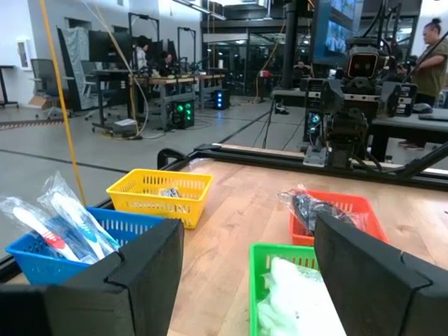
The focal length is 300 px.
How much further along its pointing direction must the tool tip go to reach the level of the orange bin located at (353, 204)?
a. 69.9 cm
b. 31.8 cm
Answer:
b. 31.8 cm
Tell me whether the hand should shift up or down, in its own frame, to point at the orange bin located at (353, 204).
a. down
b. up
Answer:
a. down
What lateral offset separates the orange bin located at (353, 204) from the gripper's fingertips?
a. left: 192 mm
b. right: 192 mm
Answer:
b. right: 192 mm
